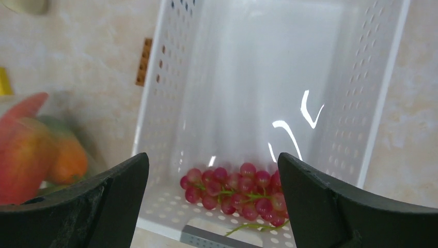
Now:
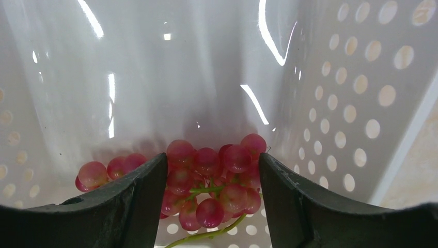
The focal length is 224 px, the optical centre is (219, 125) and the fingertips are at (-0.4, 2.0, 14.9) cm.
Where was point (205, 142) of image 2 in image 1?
[264, 167]
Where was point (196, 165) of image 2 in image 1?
[256, 179]
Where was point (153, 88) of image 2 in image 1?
[239, 132]
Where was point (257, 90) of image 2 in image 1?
[298, 141]
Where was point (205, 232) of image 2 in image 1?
[258, 224]
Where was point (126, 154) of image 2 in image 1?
[214, 167]
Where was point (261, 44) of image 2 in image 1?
[299, 114]
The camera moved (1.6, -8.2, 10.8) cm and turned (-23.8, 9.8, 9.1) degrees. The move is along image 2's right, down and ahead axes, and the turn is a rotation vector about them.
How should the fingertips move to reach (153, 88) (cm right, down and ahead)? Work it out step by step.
Same point in image 1: (239, 132)
Lens distortion: small
Without the rotation = (239, 132) rotated by (23.8, -9.8, -9.1) degrees = (193, 34)
Shift in y = 34 - 88 = -54 px
Pixels from centre = 34 - 125 = -91 px
Depth = (focal length * move down - pixels from centre * move ahead) / shift = (224 * (-8.2) - (-91) * 10.8) / (-54) = (-1836.8 - (-982.8)) / (-54) = -854 / (-54) = 15.8 cm
Right of the camera = (x - centre x) * depth / focal length = (153 - 219) * 15.8 / 224 = -4.7 cm
Down from the camera = (y - centre y) * depth / focal length = (88 - 125) * 15.8 / 224 = -2.6 cm
Offset = (right, down, depth) - fingertips = (-4.7, -2.6, 15.8) - (-0.4, 2.0, 14.9) = (-4.3, -4.6, 0.9) cm
Between the fingers? no
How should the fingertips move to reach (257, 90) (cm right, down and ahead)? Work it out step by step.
Same point in image 1: (298, 141)
Lens distortion: small
Without the rotation = (298, 141) rotated by (23.8, -9.8, -9.1) degrees = (254, 36)
Shift in y = 36 - 90 = -54 px
Pixels from centre = 36 - 125 = -89 px
Depth = (focal length * move down - pixels from centre * move ahead) / shift = (224 * (-8.2) - (-89) * 10.8) / (-54) = (-1836.8 - (-961.2)) / (-54) = -875.6 / (-54) = 16.2 cm
Right of the camera = (x - centre x) * depth / focal length = (257 - 219) * 16.2 / 224 = 2.7 cm
Down from the camera = (y - centre y) * depth / focal length = (90 - 125) * 16.2 / 224 = -2.5 cm
Offset = (right, down, depth) - fingertips = (2.7, -2.5, 16.2) - (-0.4, 2.0, 14.9) = (3.1, -4.5, 1.3) cm
Between the fingers? no
